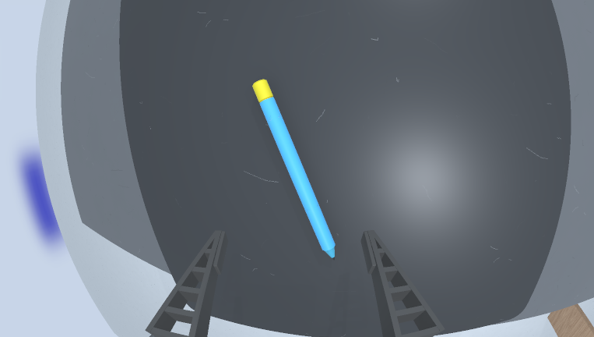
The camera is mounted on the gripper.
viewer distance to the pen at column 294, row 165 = 157 mm
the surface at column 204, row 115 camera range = 179 mm
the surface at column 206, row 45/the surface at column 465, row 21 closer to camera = the surface at column 465, row 21
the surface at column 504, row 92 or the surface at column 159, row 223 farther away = the surface at column 159, row 223
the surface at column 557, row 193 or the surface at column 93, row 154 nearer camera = the surface at column 557, row 193
